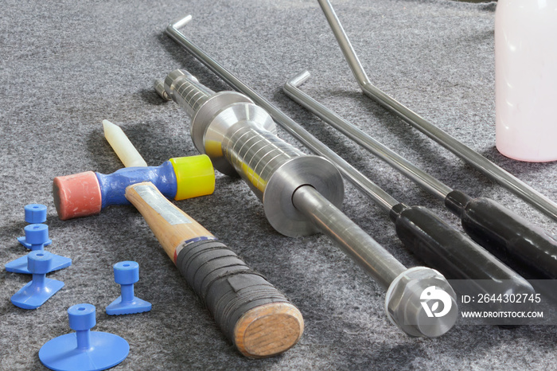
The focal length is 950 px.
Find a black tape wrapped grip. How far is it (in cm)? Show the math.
Position in the image: (224, 283)
Edges: (181, 248), (255, 306)
Span in the image = sqrt((255 - 181)^2 + (306 - 248)^2) = 94 px
Actual span: about 5.3 cm
Depth = focal length * actual span / span in the image = 950 * 5.3 / 94 = 53.6 cm
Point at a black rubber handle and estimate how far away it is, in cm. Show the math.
Position in the image: (451, 250)
Edges: (391, 213), (532, 291)
Span in the image = sqrt((532 - 391)^2 + (291 - 213)^2) = 161 px
Actual span: about 9.4 cm
Depth = focal length * actual span / span in the image = 950 * 9.4 / 161 = 55.5 cm
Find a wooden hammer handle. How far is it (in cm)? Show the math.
Position in the image: (221, 279)
Edges: (130, 185), (288, 348)
Span in the image = sqrt((288 - 130)^2 + (348 - 185)^2) = 227 px
Actual span: about 12.6 cm
Depth = focal length * actual span / span in the image = 950 * 12.6 / 227 = 52.7 cm
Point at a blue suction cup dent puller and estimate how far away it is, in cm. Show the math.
Position in the image: (37, 244)
Edges: (5, 266), (50, 240)
Span in the image = sqrt((50 - 5)^2 + (266 - 240)^2) = 52 px
Actual span: about 3.1 cm
Depth = focal length * actual span / span in the image = 950 * 3.1 / 52 = 56.6 cm
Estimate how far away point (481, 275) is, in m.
0.518
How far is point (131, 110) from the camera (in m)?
0.861
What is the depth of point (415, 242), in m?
0.575
